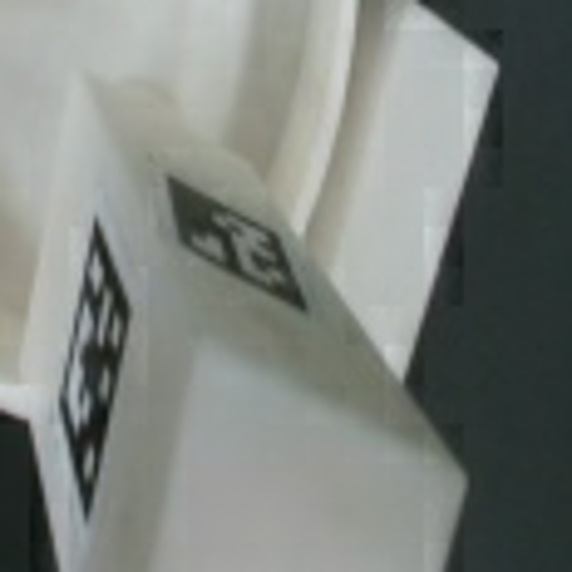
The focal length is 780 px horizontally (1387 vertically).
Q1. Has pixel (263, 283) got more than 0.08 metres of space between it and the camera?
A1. Yes.

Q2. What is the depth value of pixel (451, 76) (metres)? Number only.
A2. 0.16

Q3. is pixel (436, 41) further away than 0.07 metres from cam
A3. Yes.

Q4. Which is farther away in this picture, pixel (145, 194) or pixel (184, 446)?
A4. pixel (145, 194)

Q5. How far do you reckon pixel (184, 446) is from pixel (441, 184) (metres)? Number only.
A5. 0.08

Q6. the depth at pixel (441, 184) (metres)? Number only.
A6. 0.16

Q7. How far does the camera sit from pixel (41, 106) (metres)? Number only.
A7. 0.16

